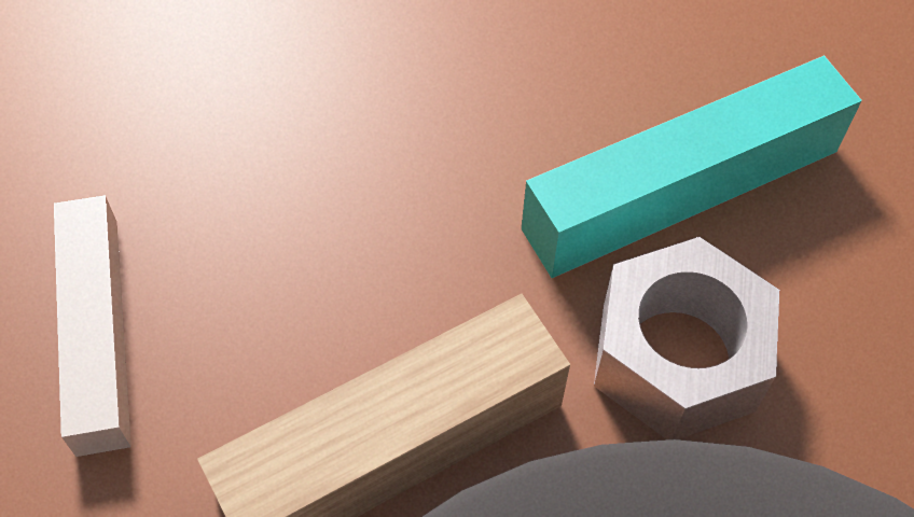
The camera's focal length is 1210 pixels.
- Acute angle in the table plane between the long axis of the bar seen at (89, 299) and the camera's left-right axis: 79 deg
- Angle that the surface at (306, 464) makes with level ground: 0 deg
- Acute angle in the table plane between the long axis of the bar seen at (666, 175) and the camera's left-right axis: 27 deg
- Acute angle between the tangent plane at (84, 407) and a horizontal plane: 0 deg
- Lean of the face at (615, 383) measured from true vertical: 0 deg
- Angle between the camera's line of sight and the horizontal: 60 deg
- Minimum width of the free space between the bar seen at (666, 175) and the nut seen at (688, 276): 1.2cm
